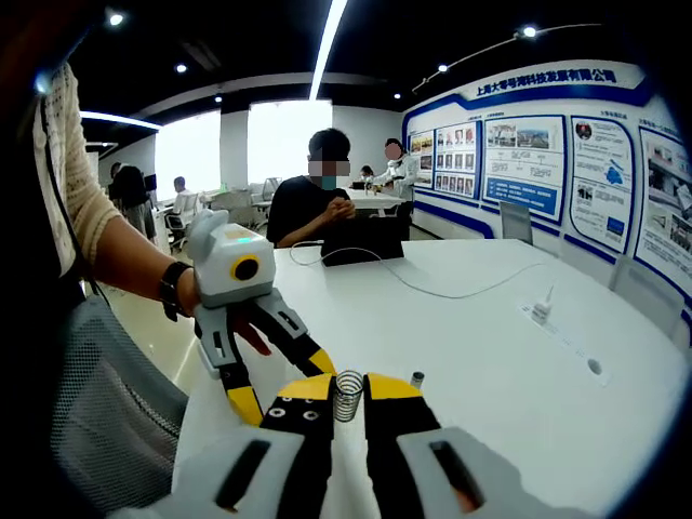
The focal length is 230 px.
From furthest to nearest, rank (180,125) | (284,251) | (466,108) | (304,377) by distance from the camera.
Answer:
(180,125), (466,108), (284,251), (304,377)

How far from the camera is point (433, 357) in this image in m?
0.282

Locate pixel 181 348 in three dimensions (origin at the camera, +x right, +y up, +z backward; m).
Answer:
(-1.205, -0.580, -1.225)

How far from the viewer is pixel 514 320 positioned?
1.114ft

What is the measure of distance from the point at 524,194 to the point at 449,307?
2261mm

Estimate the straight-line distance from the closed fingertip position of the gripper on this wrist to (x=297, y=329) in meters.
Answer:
0.103

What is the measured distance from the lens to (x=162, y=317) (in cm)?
150.9

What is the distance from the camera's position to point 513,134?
5.462 feet

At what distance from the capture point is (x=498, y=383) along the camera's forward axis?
0.725 feet

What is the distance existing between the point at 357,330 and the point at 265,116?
4785 mm

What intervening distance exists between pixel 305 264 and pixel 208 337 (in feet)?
1.416

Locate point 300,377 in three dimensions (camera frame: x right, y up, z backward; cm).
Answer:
(-6.0, -13.4, -25.0)

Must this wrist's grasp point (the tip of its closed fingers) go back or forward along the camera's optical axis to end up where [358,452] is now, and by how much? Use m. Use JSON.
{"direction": "forward", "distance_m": 0.036}

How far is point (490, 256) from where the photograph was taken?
2.165ft

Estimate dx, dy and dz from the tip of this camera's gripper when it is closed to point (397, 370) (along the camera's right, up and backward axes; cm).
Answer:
(5.6, -6.9, -13.9)

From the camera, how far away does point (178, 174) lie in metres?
3.444

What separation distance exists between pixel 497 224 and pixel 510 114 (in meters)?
1.332

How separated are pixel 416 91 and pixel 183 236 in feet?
16.747

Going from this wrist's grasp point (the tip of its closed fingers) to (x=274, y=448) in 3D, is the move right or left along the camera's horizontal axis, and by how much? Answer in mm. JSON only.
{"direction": "left", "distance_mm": 24}

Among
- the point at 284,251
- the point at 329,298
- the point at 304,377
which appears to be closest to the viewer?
the point at 304,377

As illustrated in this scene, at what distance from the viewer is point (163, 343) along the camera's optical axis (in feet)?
4.053

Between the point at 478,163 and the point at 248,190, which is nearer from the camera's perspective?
the point at 478,163

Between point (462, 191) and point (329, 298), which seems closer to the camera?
point (329, 298)

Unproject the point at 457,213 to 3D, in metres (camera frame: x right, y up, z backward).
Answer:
(1.547, 0.773, -2.951)

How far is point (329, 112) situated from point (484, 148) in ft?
10.339

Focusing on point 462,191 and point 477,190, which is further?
point 462,191

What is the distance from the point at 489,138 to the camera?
2.040 m
